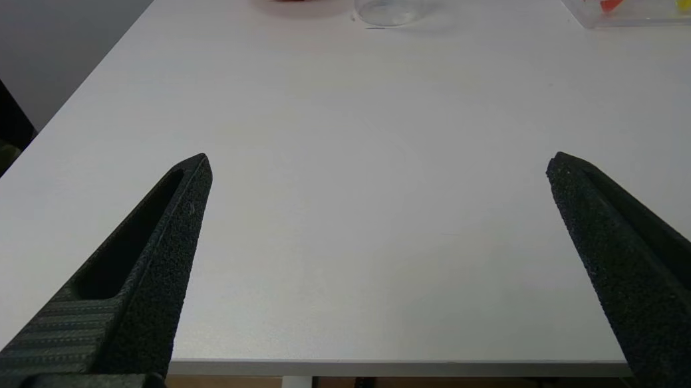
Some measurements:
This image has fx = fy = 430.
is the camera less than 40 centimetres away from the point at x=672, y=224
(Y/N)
Y
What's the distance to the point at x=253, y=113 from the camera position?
Depth: 35.0 centimetres.
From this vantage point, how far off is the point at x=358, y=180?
Maybe 29.3 centimetres.
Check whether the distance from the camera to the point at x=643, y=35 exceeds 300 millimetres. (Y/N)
Y
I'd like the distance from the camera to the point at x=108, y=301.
It's 7.3 centimetres away.
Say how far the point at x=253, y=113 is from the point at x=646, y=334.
That's roughly 31.4 centimetres.
